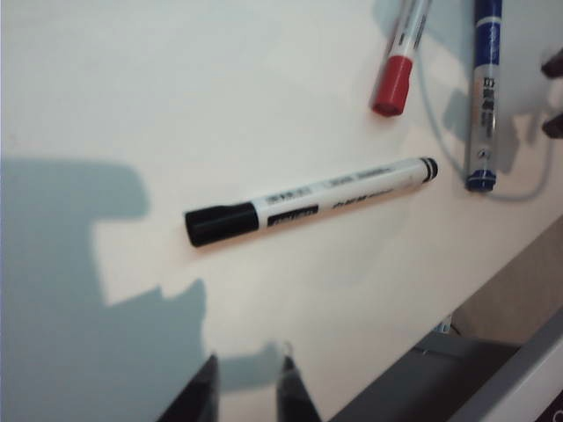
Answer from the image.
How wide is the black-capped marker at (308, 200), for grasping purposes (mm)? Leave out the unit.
15
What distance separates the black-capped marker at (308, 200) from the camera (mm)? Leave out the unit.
195
